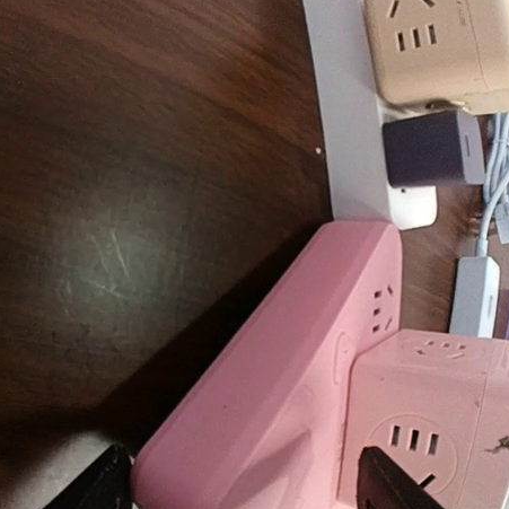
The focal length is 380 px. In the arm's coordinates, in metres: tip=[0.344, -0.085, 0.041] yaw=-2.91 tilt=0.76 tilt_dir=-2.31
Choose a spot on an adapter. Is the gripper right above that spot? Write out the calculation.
Adapter: pixel (432, 149)
Where the gripper would land: (245, 467)
Offset right in the image ≈ 0.074 m
Offset up in the image ≈ 0.098 m
Image right, in the arm's axes = (cos(yaw), sin(yaw)) = (cos(-2.91), sin(-2.91)) = (-0.973, -0.230)
Image up, in the arm's axes = (-sin(yaw), cos(yaw)) = (0.230, -0.973)
Move = offset right * image right + offset up * image up = 0.074 * (-0.973, -0.230) + 0.098 * (0.230, -0.973) = (-0.049, -0.112) m
Target = tip + move = (0.344, -0.085) + (-0.049, -0.112) = (0.295, -0.197) m
Length of the move = sqrt((-0.049)^2 + (-0.112)^2) = 0.122 m
Lined up (within 0.02 m)? 0.122 >= 0.02, so no
